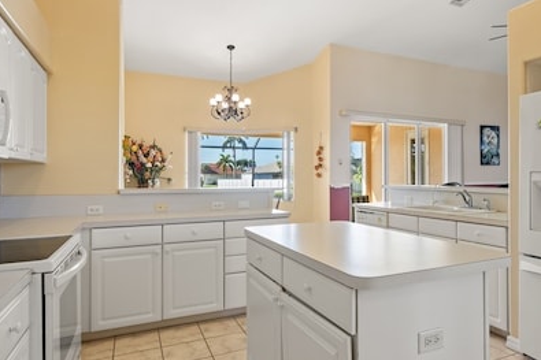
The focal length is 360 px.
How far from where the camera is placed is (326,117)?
535cm

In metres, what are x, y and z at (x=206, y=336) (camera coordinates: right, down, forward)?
(-0.47, 1.21, 2.91)

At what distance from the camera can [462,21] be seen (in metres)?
4.66

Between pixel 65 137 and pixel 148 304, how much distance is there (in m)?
1.49

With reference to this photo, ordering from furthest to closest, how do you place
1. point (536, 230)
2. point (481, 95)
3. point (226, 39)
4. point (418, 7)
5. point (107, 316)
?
point (481, 95) > point (226, 39) > point (418, 7) > point (107, 316) > point (536, 230)

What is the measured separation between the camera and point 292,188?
6275mm

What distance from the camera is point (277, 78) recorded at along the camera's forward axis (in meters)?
6.38

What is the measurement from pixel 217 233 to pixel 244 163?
3837mm

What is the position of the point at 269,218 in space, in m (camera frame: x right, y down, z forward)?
(0.01, 0.35, 3.30)

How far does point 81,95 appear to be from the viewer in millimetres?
3195

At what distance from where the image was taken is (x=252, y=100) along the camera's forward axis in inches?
261

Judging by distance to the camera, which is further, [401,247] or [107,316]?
[107,316]

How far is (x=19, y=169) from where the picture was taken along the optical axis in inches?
120

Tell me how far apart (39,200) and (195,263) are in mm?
1288

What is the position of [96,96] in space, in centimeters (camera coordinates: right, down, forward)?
(-140, -69, 321)

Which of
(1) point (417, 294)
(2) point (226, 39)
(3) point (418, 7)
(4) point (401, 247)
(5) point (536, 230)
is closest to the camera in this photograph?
(1) point (417, 294)

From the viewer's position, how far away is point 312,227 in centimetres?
214

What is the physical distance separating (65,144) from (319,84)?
3668mm

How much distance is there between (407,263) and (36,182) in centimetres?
294

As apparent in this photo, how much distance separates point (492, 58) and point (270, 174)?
14.2 feet

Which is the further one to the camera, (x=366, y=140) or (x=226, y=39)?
(x=366, y=140)

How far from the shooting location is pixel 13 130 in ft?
7.33

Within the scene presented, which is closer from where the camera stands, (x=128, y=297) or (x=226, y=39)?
(x=128, y=297)
